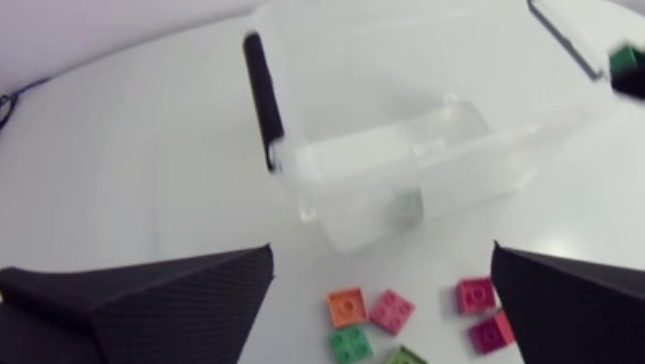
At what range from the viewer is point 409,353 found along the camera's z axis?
0.29 metres

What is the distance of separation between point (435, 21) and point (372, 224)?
0.21m

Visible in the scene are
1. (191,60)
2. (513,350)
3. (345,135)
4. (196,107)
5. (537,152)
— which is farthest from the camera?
(191,60)

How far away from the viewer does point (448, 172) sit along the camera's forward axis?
0.21m

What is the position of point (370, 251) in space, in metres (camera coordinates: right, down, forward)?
(0.047, 0.070, 0.360)

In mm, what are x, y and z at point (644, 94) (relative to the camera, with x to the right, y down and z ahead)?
(158, -42, 126)

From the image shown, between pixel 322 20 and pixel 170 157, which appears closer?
pixel 322 20

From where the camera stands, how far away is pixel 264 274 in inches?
4.17

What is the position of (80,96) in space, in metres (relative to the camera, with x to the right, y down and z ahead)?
(-0.420, -0.134, 0.514)

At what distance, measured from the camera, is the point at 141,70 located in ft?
1.72

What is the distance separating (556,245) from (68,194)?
61.7 cm

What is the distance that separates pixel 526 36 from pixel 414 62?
0.12 meters

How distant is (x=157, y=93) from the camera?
1.619 feet

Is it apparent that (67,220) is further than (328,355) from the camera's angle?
Yes

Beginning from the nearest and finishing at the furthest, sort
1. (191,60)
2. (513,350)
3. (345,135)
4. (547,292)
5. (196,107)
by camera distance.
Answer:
(547,292) → (513,350) → (345,135) → (196,107) → (191,60)

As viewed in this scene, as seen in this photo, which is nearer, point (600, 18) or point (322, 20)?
point (322, 20)

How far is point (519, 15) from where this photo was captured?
31.1 centimetres

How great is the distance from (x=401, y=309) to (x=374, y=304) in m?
0.03

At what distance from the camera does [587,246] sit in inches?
13.05

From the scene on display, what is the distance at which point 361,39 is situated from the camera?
0.33 m

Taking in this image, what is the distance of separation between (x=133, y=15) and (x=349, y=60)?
0.42m

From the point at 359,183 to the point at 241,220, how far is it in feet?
0.72

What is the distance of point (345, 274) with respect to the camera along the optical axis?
0.35 m
